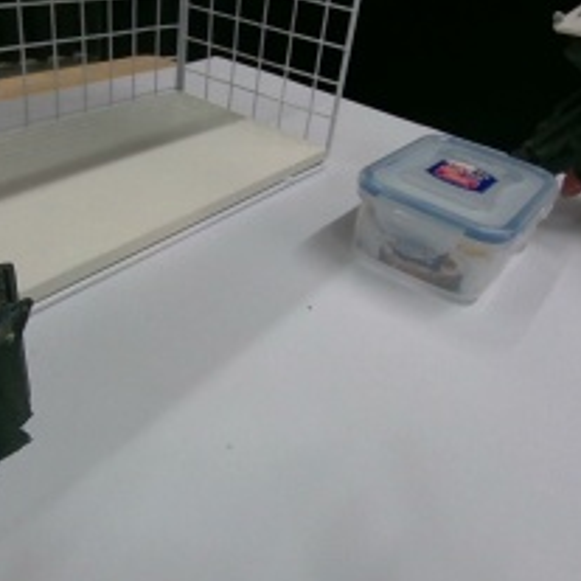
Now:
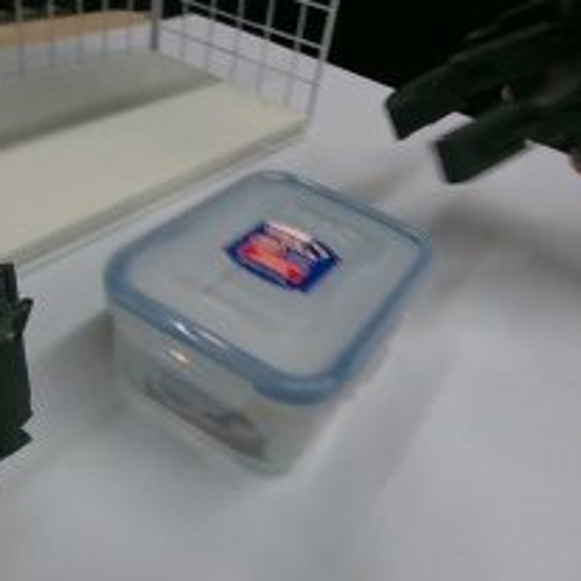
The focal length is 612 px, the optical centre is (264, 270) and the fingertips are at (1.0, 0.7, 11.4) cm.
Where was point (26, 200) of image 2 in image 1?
[63, 231]
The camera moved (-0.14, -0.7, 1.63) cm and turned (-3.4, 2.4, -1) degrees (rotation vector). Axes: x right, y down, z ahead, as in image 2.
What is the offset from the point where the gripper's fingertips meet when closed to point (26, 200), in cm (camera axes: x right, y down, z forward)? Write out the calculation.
Match in image 1: (63, 231)
Lens distortion: small
Corrected for the turn = (63, 231) rotated by (3.4, -2.4, 1) degrees = (34, 190)
Shift in y = 190 - 200 = -10 px
Pixels from centre = 190 - 270 = -80 px
Depth = (focal length * move down - pixels from centre * move ahead) / shift = (612 * (-0.7) - (-80) * 1.63) / (-10) = (-428.4 - (-130.4)) / (-10) = -298 / (-10) = 29.8 cm
Right of the camera = (x - centre x) * depth / focal length = (26 - 264) * 29.8 / 612 = -11.6 cm
Down from the camera = (y - centre y) * depth / focal length = (200 - 270) * 29.8 / 612 = -3.4 cm
Offset = (right, down, depth) - fingertips = (-11.6, -3.4, 29.8) - (1.0, 0.7, 11.4) = (-12.6, -4.1, 18.4) cm
If I closed now, would that point be between the fingertips? no
